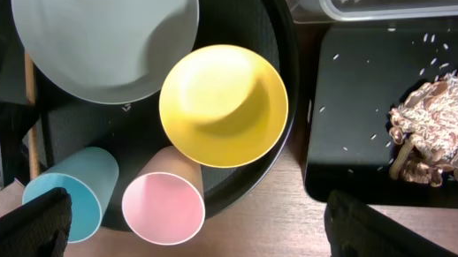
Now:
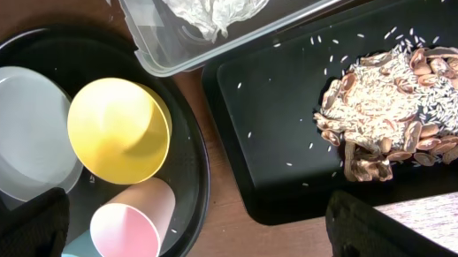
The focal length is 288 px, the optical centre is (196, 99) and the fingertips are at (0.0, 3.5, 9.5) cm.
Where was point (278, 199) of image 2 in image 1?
[323, 178]
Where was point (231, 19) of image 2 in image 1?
out of view
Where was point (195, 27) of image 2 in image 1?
out of view
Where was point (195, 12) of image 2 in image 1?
out of view
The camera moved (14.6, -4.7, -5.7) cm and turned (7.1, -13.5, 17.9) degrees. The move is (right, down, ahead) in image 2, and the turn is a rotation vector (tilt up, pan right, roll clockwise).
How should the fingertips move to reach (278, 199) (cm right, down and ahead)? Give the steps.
Match in image 1: (323, 178)
Lens distortion: small
Corrected for the turn = (323, 178) rotated by (-7.1, 13.5, -17.9) degrees = (451, 169)
Parallax in x = 451 - 278 = 173 px
Pixels from centre = 451 - 196 = 255 px
Depth = (focal length * move right - pixels from centre * move ahead) / parallax = (288 * 14.6 - 255 * (-5.7)) / 173 = (4204.8 - (-1453.5)) / 173 = 5658.3 / 173 = 32.7 cm
Right of the camera = (x - centre x) * depth / focal length = (278 - 196) * 32.7 / 288 = 9.3 cm
Down from the camera = (y - centre y) * depth / focal length = (199 - 99) * 32.7 / 288 = 11.4 cm
From the fingertips = (right, down, depth) - fingertips = (9.3, 11.4, 32.7) - (0.0, 3.5, 9.5) = (9.3, 7.9, 23.2) cm
Between the fingers? no
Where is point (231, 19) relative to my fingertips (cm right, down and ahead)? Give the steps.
Match in image 1: out of view, so can't triangulate
Depth ~ 29.2 cm
Right of the camera = (x - centre x) * depth / focal length = (231 - 196) * 29.2 / 288 = 3.5 cm
Down from the camera = (y - centre y) * depth / focal length = (19 - 99) * 29.2 / 288 = -8.1 cm
From the fingertips = (right, down, depth) - fingertips = (3.5, -8.1, 29.2) - (0.0, 3.5, 9.5) = (3.5, -11.6, 19.7) cm
Between the fingers? no
